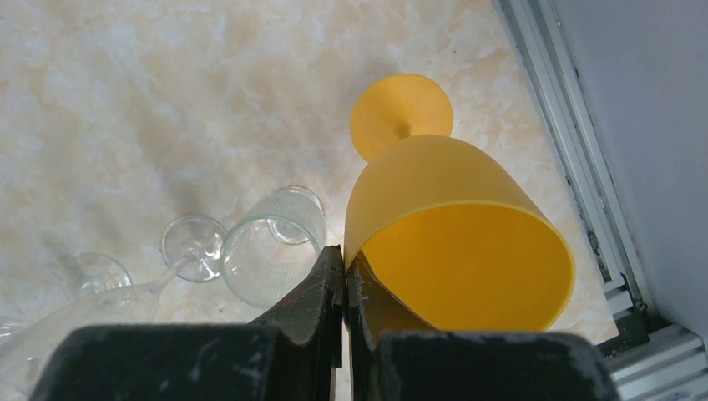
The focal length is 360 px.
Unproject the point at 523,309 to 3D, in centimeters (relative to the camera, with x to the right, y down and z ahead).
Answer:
(6.6, 4.2, 14.0)

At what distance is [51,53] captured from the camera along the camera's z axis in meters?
0.307

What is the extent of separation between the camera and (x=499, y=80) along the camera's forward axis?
0.318 m

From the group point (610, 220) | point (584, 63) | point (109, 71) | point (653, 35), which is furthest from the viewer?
point (610, 220)

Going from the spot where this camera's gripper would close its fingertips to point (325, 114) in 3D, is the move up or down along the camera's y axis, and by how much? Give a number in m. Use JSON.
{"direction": "up", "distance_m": 0.100}

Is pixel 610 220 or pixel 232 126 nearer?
pixel 232 126

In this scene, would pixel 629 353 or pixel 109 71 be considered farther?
pixel 629 353

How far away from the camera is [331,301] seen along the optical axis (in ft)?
0.299

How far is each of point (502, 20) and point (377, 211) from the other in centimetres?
27.0

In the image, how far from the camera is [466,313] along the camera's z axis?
15.4 centimetres

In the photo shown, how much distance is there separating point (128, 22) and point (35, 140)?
139mm

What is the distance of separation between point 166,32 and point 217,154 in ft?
0.357

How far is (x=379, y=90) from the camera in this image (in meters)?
0.260

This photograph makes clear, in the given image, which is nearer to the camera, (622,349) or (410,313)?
(410,313)

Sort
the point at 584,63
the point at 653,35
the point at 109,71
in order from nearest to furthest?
the point at 653,35 → the point at 109,71 → the point at 584,63

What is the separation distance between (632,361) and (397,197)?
0.433 m

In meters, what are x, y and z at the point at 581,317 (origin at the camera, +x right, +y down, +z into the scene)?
(0.240, 0.121, 0.377)

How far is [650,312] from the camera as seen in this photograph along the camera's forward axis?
0.410 meters

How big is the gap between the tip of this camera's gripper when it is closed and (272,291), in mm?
120

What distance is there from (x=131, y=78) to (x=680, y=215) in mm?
507

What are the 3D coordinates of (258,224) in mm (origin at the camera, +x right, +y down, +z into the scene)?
(-91, 20, 345)

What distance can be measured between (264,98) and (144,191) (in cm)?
14.4

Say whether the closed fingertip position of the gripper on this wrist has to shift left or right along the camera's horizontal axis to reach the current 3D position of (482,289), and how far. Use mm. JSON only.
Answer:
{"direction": "right", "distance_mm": 60}

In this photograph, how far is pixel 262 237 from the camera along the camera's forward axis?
1.149 feet

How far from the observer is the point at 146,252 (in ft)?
1.153

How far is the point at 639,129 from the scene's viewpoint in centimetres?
32.0

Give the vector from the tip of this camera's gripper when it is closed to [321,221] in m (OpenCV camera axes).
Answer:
(-0.027, -0.003, 0.191)
